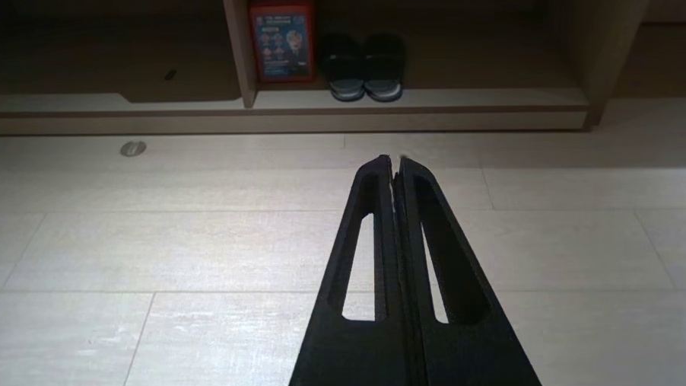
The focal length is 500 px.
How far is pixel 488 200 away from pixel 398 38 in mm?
528

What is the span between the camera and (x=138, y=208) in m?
1.034

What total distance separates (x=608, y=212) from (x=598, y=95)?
0.284 m

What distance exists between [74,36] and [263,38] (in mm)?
644

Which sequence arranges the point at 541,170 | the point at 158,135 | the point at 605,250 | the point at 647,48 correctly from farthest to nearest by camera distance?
the point at 647,48, the point at 158,135, the point at 541,170, the point at 605,250

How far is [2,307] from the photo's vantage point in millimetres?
873

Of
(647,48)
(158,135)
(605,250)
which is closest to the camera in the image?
(605,250)

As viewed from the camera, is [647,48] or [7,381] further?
[647,48]

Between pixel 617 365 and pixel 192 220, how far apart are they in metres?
0.808

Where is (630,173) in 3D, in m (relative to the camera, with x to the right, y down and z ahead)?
(0.634, -0.043, 1.073)

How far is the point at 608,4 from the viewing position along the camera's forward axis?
104.0 centimetres

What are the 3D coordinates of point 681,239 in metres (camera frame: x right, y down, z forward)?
(0.661, 0.090, 0.945)

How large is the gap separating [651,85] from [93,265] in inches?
55.55

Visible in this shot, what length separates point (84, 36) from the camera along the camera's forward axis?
1397 millimetres

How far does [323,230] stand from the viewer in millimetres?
980

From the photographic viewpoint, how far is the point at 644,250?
93.0 cm

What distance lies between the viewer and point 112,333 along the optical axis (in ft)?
2.725

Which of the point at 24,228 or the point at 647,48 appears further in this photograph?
the point at 647,48

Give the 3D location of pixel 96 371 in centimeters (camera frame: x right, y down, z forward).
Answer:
(-39.2, 28.4, 78.5)

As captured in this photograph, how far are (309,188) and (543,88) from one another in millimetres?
613

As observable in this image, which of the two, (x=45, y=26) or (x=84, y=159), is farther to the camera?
(x=45, y=26)

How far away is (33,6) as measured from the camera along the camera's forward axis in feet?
4.866

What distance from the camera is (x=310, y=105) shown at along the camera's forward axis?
1.146 m
